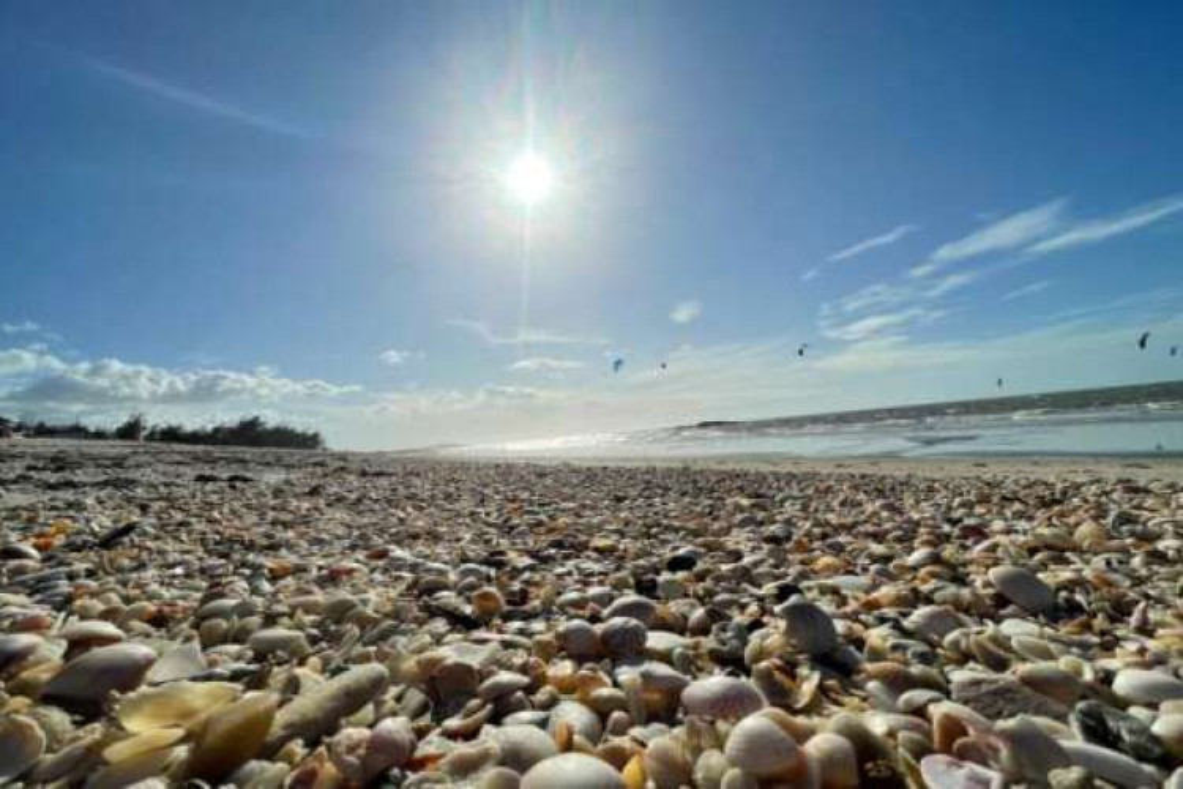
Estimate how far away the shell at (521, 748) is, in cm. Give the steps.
Endpoints: (495, 747), (558, 747)
Real size ~ 1.9 cm
Size in the image = 558 - 495 = 63 px
Focal length ~ 490 px
Distance = focal length * real size / size in the image = 490 * 1.9 / 63 = 14.8 cm
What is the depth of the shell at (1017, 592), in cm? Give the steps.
Endpoints: (994, 567), (1051, 608)
Real size ~ 3.7 cm
Size in the image = sqrt((1051 - 994)**2 + (608 - 567)**2) = 70 px
Distance = focal length * real size / size in the image = 490 * 3.7 / 70 = 25.9 cm
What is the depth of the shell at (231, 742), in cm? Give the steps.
Endpoints: (256, 691), (212, 783)
Real size ~ 3.0 cm
Size in the image = sqrt((256 - 212)**2 + (783 - 691)**2) = 102 px
Distance = focal length * real size / size in the image = 490 * 3.0 / 102 = 14.4 cm
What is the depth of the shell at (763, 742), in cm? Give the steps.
Endpoints: (723, 749), (800, 749)
Real size ~ 2.1 cm
Size in the image = 800 - 723 = 77 px
Distance = focal length * real size / size in the image = 490 * 2.1 / 77 = 13.4 cm
